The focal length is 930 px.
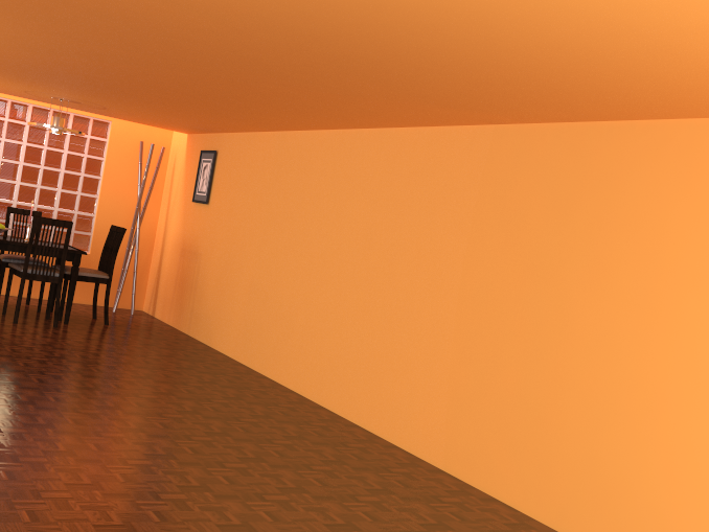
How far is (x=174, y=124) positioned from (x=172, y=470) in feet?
15.1

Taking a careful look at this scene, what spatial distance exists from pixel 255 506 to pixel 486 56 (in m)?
1.82

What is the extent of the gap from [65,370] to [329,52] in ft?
9.28

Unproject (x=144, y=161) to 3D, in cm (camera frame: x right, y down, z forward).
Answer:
(-198, -99, 876)

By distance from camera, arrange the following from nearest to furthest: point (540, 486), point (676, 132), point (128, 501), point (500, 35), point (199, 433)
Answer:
point (500, 35)
point (128, 501)
point (676, 132)
point (540, 486)
point (199, 433)

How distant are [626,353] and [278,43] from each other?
70.8 inches

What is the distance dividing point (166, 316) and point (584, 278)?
516cm

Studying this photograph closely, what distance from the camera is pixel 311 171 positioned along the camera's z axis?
20.4 feet

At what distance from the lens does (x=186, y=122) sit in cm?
738

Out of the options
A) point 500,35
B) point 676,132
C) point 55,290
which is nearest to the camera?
point 500,35

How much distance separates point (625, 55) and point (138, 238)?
21.0ft

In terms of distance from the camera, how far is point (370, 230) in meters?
5.44

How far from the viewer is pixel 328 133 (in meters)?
6.07

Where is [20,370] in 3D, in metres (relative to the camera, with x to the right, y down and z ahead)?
(-1.85, 0.58, 5.14)

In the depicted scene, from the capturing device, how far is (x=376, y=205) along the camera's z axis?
5421 mm

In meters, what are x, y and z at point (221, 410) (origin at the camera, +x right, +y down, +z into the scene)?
(-0.72, 0.78, 5.03)

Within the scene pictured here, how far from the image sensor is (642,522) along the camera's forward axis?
11.3ft

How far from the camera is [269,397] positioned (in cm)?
563

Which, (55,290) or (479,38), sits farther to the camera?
(55,290)

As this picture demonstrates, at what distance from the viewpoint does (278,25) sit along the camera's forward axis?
316cm

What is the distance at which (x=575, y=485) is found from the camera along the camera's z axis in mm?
3768

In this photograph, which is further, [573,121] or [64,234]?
[64,234]

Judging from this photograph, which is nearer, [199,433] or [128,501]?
[128,501]
